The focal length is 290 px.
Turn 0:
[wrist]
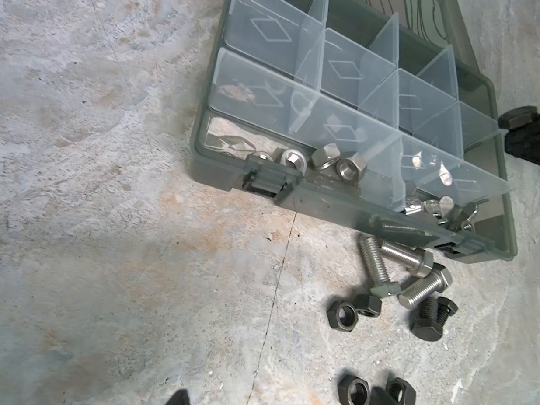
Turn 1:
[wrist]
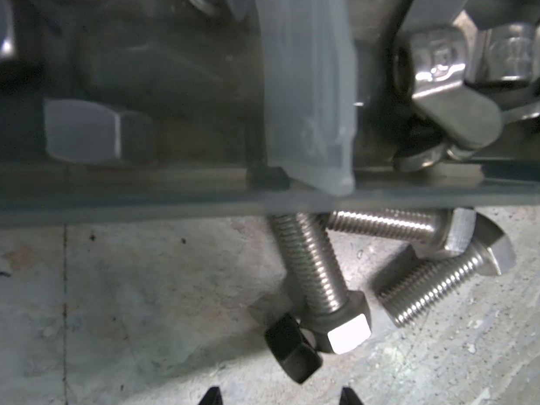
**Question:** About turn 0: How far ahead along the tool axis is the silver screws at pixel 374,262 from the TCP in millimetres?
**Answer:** 148 mm

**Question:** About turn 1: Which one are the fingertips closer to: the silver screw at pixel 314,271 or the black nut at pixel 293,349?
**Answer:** The black nut

